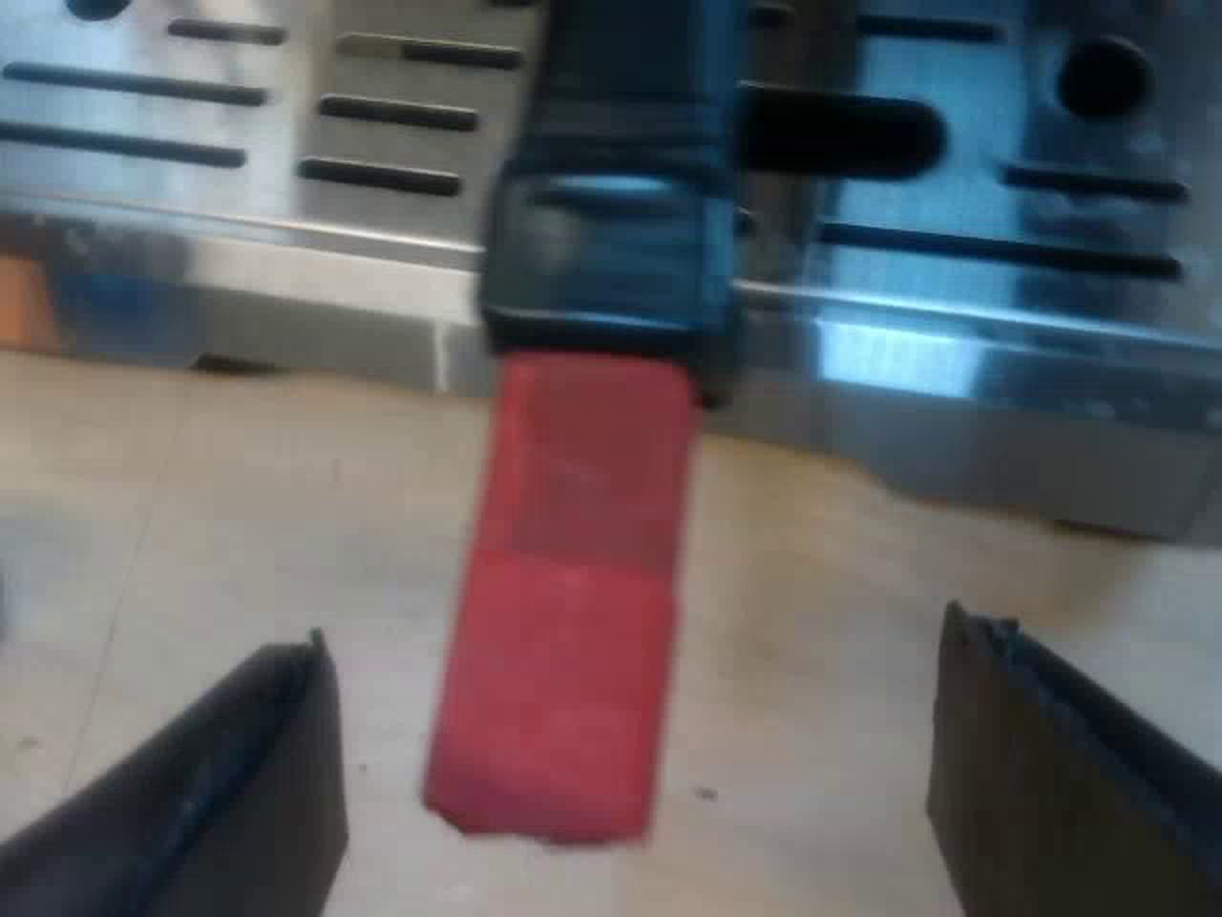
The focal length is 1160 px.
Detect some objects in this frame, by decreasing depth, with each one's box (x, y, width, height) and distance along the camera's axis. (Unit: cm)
1. slotted metal tray: [0, 0, 1222, 541], 22.8 cm
2. red and black tool: [424, 0, 323, 842], 11.8 cm

